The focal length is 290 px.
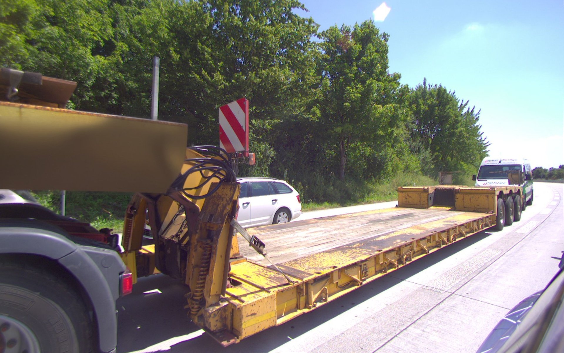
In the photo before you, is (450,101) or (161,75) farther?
(450,101)

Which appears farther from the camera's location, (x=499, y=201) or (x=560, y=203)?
(x=560, y=203)

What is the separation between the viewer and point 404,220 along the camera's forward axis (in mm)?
6206

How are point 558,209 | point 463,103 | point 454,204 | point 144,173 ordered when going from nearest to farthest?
point 144,173 < point 454,204 < point 558,209 < point 463,103

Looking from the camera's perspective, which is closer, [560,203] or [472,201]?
[472,201]

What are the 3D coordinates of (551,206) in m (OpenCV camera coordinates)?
(13.43, 1.57, 14.34)

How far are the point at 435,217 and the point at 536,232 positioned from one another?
3616 millimetres

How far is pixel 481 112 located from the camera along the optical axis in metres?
38.5

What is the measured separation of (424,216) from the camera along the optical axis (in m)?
6.75

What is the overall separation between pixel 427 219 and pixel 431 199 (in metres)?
3.34

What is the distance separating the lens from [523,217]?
10051 millimetres

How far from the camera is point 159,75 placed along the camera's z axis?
2.41 metres

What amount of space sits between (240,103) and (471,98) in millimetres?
46364

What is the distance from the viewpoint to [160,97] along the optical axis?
2380 mm

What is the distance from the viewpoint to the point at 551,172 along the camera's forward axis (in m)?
10.0

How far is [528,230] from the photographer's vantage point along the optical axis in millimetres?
8073

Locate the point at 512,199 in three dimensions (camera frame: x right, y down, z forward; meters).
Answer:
(7.21, 0.79, 8.98)

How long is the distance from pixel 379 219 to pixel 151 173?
551 cm

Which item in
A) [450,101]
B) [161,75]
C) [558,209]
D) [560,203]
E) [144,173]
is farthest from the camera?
[450,101]

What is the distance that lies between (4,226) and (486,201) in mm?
9850

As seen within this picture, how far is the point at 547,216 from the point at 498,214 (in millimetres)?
4892

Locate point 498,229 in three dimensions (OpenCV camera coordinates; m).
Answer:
(6.14, 1.50, 8.14)

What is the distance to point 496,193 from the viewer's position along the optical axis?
791 centimetres
